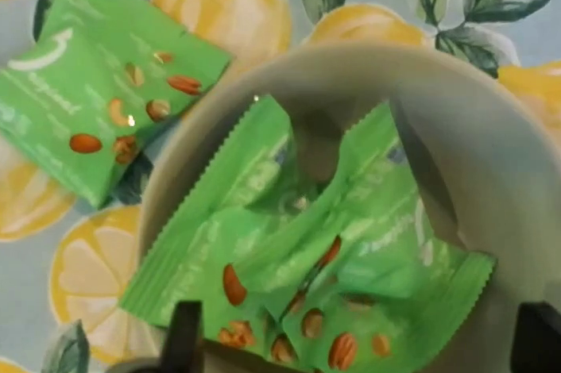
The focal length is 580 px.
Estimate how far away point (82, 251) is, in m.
0.267
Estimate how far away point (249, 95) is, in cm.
20.0
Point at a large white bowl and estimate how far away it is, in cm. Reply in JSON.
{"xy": [489, 168], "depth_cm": 20.5}
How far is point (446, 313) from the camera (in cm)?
21.6
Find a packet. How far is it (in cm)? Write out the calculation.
Position in the image: (86, 97)
Edges: (27, 156), (156, 9)
Size in the image = √((156 - 27)² + (156 - 9)²) = 196 px
Real size ≈ 8.9 cm
Distance from the camera = focal length × real size / size in the image = 580 × 8.9 / 196 = 26.3 cm
